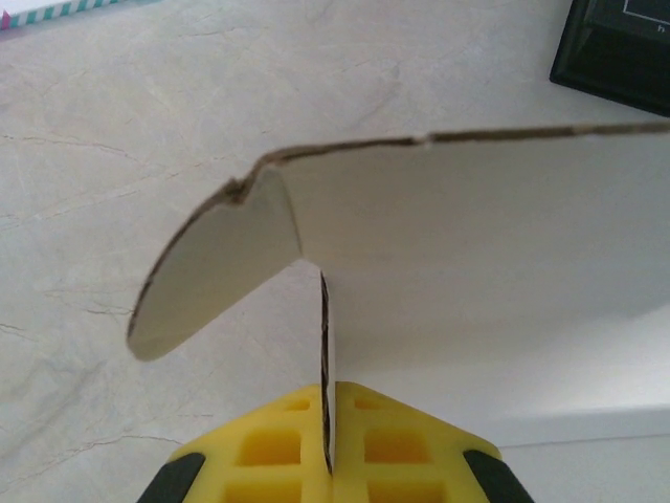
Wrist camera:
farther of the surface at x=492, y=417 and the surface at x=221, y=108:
surface at x=221, y=108
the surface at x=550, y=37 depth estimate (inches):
10.8
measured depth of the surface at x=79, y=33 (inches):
11.0
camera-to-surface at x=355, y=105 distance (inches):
10.0
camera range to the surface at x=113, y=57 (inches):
10.7
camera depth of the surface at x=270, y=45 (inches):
10.7
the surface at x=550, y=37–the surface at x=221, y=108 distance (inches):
8.8
